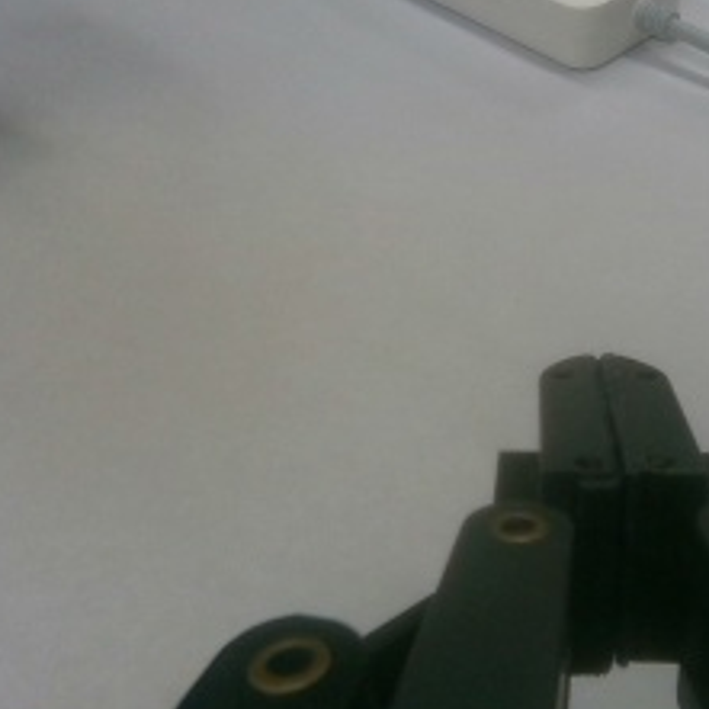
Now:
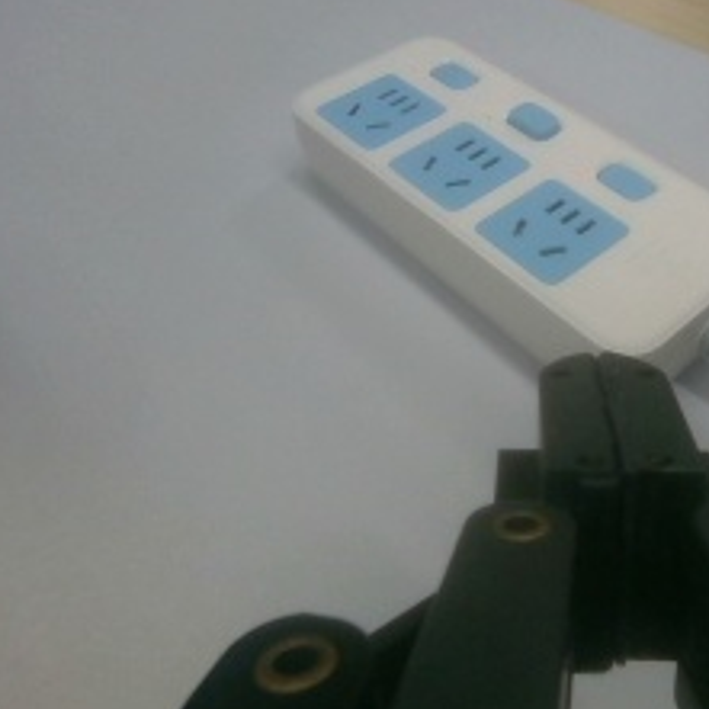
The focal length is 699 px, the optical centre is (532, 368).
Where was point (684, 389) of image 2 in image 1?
[627, 60]
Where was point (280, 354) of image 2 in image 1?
[358, 56]
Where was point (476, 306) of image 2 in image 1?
[488, 23]
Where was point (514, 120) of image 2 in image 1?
out of view
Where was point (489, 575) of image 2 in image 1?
on the gripper
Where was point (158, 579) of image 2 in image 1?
[294, 153]
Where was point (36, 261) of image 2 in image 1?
[187, 23]
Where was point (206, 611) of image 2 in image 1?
[325, 164]
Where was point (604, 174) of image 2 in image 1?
out of view
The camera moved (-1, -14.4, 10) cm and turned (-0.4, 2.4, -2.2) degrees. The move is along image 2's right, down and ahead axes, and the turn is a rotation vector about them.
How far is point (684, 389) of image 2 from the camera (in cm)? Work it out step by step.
Same point in image 1: (627, 60)
Lens distortion: small
Corrected for the turn = (627, 60) rotated by (0.4, -2.4, 2.2) degrees = (609, 59)
Disparity in y = 59 - 389 = -330 px
Pixels from centre = 59 - 368 = -309 px
Depth = (focal length * move down - pixels from centre * move ahead) / disparity = (699 * (-14.4) - (-309) * 10) / (-330) = (-10065.6 - (-3090)) / (-330) = -6975.6 / (-330) = 21.1 cm
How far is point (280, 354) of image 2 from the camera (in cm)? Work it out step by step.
Same point in image 1: (358, 56)
Lens distortion: small
Corrected for the turn = (358, 56) rotated by (0.4, -2.4, 2.2) degrees = (338, 40)
Disparity in y = 40 - 354 = -314 px
Pixels from centre = 40 - 368 = -328 px
Depth = (focal length * move down - pixels from centre * move ahead) / disparity = (699 * (-14.4) - (-328) * 10) / (-314) = (-10065.6 - (-3280)) / (-314) = -6785.6 / (-314) = 21.6 cm
